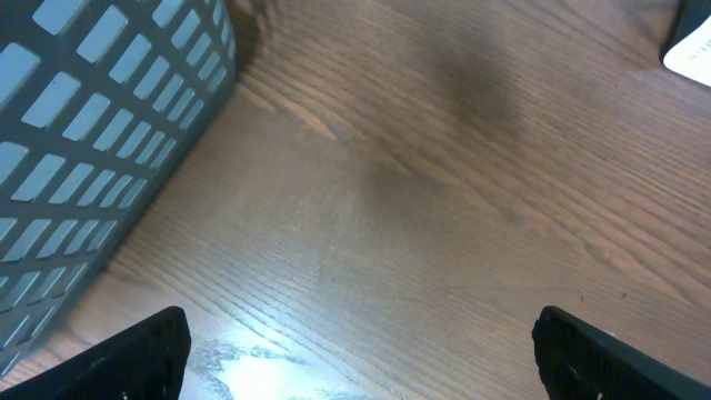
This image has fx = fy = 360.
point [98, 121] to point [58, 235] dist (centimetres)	7.9
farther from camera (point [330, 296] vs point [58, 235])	point [330, 296]
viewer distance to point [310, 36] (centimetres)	34.2
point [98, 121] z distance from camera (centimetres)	18.5
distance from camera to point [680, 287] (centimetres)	31.7
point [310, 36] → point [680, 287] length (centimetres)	40.7
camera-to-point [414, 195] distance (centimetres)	32.4
